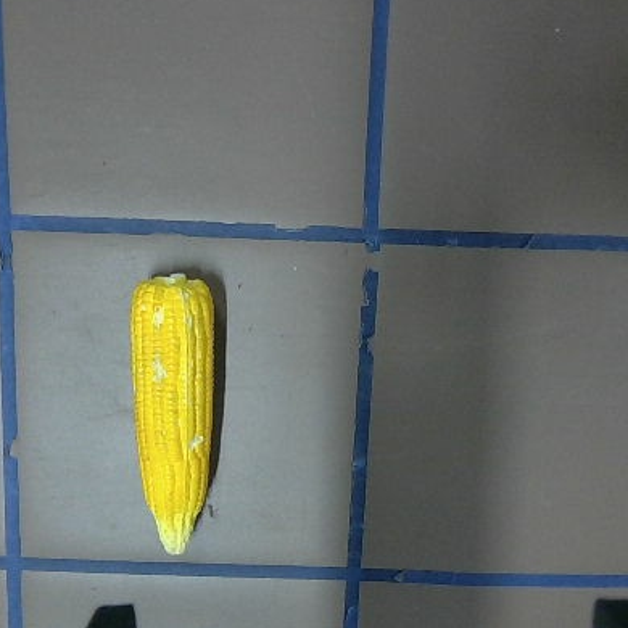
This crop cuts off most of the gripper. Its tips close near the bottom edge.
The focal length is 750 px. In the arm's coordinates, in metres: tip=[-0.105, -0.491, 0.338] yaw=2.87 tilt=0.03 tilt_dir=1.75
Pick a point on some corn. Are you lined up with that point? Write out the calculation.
Corn: at (173, 308)
Going straight down, the gripper lands at: (315, 366)
Offset right in the image ≈ -0.085 m
Offset up in the image ≈ 0.045 m
Image right, in the arm's axes = (cos(yaw), sin(yaw)) = (cos(2.87), sin(2.87)) = (-0.963, 0.268)
Image up, in the arm's axes = (-sin(yaw), cos(yaw)) = (-0.268, -0.963)
Move = offset right * image right + offset up * image up = -0.085 * (-0.963, 0.268) + 0.045 * (-0.268, -0.963) = (0.070, -0.066) m
Target = tip + move = (-0.105, -0.491) + (0.070, -0.066) = (-0.035, -0.557) m
Length of the move = sqrt(0.070^2 + (-0.066)^2) = 0.096 m
Lined up (within 0.02 m)? 0.096 >= 0.02, so no
